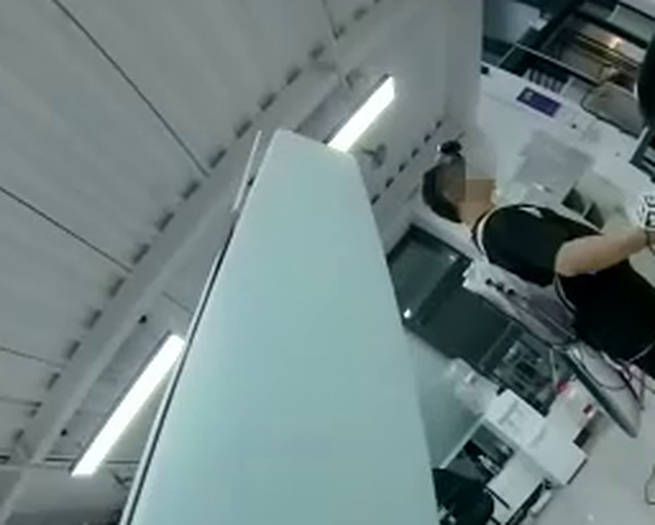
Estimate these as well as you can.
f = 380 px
distance camera to pixel x=461, y=434: 353 cm
estimated depth of pixel x=541, y=239: 133 cm
more distant of pixel x=423, y=149 / pixel x=95, y=510: Pixel x=423, y=149
distance pixel x=500, y=428 to pixel x=541, y=239: 222 cm
pixel x=111, y=119 distance from viewpoint: 181 cm
direct distance pixel x=111, y=119–pixel x=170, y=172: 49 cm
depth reading for pixel x=500, y=428: 292 cm
range pixel x=461, y=434 to pixel x=423, y=149: 317 cm
